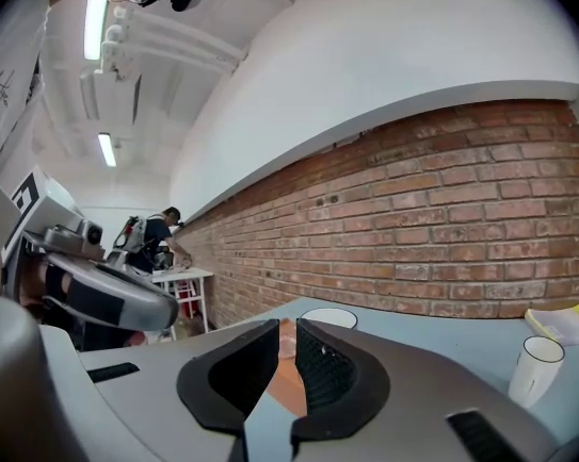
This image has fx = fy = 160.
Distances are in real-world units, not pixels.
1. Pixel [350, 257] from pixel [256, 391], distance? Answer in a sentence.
Going straight from pixel [350, 257] to pixel [256, 391] covers 592 millimetres.
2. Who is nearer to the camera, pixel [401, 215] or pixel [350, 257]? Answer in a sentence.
Weighing pixel [401, 215] against pixel [350, 257] for camera distance, the nearer is pixel [401, 215].
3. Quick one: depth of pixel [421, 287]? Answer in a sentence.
Pixel [421, 287] lies at roughly 417 millimetres from the camera.
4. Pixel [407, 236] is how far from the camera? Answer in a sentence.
Pixel [407, 236] has a depth from the camera of 463 millimetres.
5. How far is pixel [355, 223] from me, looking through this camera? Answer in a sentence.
The z-distance from the camera to pixel [355, 223] is 593 millimetres.
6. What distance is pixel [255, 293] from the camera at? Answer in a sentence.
From the viewpoint of this photo, pixel [255, 293] is 1032 millimetres away.
